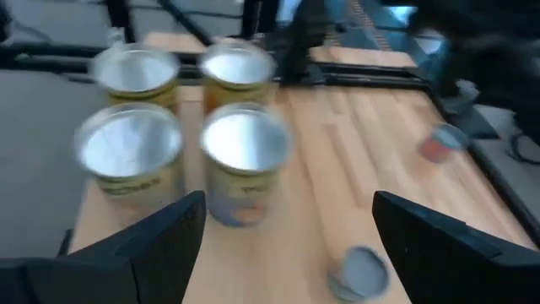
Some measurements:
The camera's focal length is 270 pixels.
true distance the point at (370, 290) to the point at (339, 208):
14.9 cm
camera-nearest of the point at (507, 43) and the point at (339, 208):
the point at (507, 43)
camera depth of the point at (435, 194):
51.8 cm
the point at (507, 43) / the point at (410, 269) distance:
23.7 cm
